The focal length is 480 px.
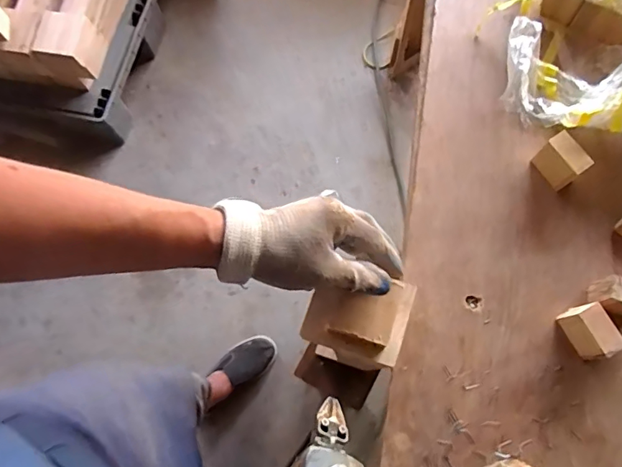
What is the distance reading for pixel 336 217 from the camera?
40.6 centimetres

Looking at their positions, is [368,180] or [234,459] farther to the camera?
[368,180]

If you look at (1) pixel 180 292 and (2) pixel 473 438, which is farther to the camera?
(1) pixel 180 292

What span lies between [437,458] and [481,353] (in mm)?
135

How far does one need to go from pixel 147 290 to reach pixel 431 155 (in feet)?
3.49

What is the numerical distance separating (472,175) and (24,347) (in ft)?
4.00

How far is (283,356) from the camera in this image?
1.29 meters

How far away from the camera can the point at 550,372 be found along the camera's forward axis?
575mm

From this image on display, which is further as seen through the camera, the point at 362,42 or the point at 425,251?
the point at 362,42

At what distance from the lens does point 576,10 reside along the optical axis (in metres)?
0.69

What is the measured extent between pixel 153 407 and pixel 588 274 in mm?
598

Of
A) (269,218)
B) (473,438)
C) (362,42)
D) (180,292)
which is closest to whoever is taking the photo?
(269,218)

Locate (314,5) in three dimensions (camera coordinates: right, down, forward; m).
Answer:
(0.018, -0.778, 1.643)

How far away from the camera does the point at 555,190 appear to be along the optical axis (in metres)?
0.65

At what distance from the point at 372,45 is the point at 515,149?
1027 mm

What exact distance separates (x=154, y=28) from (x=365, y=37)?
0.68 metres

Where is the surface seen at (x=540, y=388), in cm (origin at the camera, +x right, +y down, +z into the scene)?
(28.7, 19.4, 57.0)

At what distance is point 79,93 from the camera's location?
1.40m

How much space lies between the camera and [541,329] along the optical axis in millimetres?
594

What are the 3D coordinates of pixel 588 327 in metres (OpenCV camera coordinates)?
(0.327, 0.111, 0.533)

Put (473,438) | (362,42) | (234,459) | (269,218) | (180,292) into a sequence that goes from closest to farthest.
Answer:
1. (269,218)
2. (473,438)
3. (234,459)
4. (180,292)
5. (362,42)

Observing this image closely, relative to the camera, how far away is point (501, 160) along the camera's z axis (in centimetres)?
66.2

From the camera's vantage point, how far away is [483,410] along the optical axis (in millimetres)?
565
